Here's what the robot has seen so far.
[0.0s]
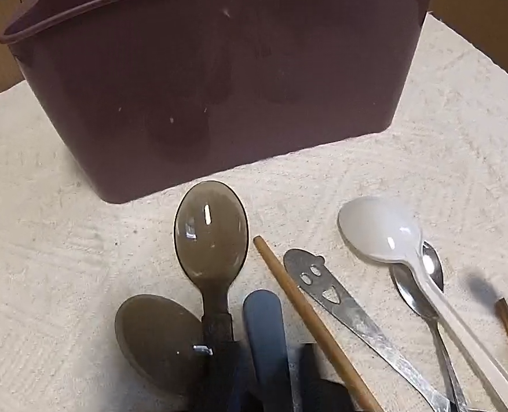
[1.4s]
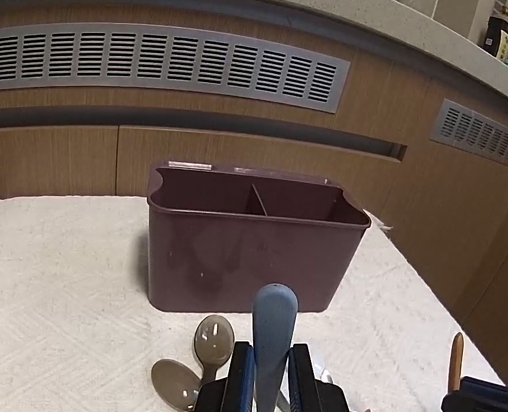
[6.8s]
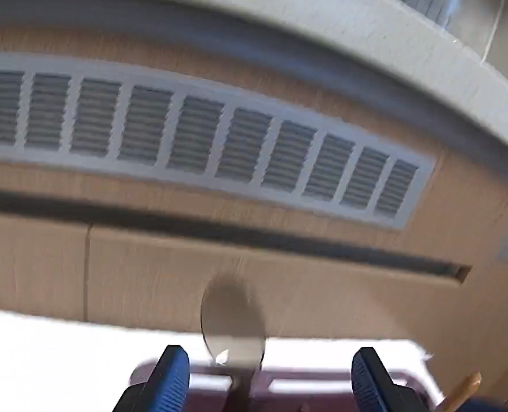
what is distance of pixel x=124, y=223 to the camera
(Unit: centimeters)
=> 27.9 cm
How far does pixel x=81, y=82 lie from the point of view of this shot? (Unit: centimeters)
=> 21.8 cm
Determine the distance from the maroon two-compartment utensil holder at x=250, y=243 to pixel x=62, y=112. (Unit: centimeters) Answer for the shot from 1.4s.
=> 31.2 cm
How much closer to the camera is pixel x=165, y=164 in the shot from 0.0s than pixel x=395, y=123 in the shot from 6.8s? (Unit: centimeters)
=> 11.7 cm
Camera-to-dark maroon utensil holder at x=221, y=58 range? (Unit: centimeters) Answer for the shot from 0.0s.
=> 13.3 cm
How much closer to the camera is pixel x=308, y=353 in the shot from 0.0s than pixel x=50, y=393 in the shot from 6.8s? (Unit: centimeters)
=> 10.4 cm
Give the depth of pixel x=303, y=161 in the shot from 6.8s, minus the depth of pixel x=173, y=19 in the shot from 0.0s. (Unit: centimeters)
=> 17.0 cm
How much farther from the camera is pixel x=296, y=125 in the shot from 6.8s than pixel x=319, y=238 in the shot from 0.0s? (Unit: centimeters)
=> 10.8 cm
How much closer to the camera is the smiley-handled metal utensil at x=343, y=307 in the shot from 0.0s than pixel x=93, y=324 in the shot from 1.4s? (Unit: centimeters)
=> 12.7 cm
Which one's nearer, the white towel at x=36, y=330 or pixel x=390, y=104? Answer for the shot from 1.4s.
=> the white towel at x=36, y=330
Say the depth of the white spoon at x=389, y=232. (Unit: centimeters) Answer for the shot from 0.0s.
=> 15.2 cm
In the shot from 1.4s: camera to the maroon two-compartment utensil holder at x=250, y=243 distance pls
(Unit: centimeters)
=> 27.9 cm
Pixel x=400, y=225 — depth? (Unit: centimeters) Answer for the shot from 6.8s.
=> 33.5 cm
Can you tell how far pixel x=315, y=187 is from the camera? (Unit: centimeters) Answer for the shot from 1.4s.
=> 35.5 cm
